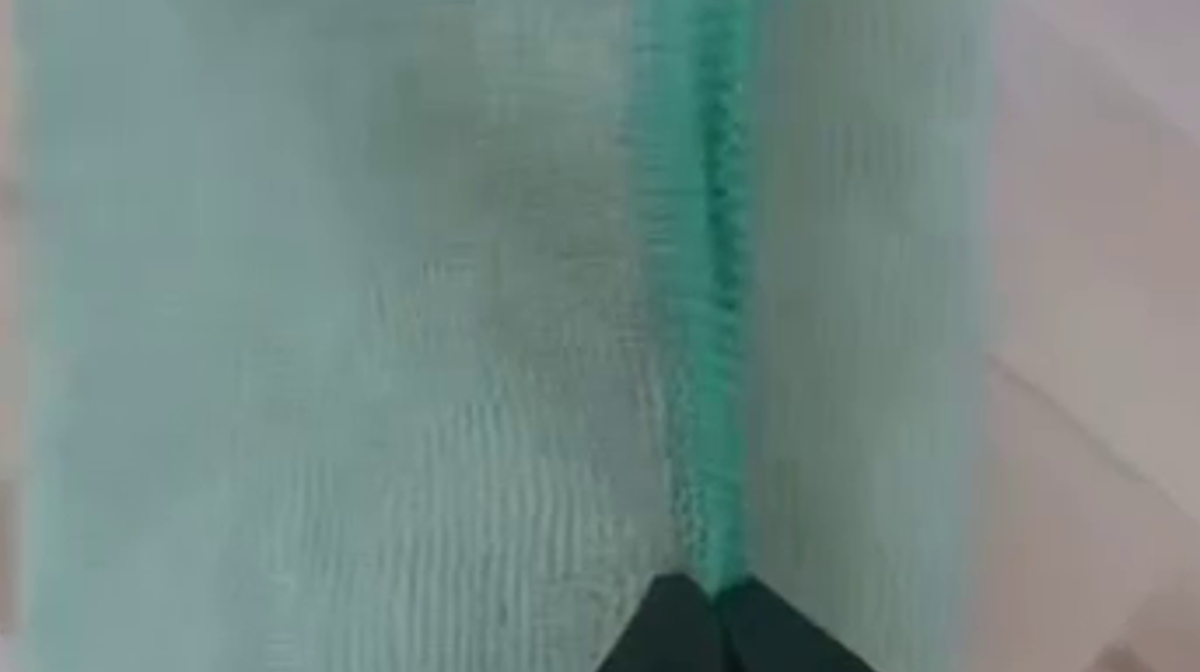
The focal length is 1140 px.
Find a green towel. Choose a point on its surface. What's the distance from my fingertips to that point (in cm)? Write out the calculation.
Where the fingertips would meet: pixel (698, 615), depth ≈ 10.9 cm
Green towel: pixel (505, 54), depth ≈ 17.3 cm
Ahead = object depth - fingertip depth = 17.3 - 10.9 = 6.4 cm
Right of the fingertips ≈ -2.3 cm
Down from the fingertips ≈ -7.5 cm
Straight-line distance = √(ahead² + right² + down²) = √(6.4² + (-2.3)² + (-7.5)²) = 10.1 cm
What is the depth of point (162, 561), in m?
0.181
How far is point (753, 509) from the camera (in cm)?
17.0
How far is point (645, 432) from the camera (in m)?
0.172
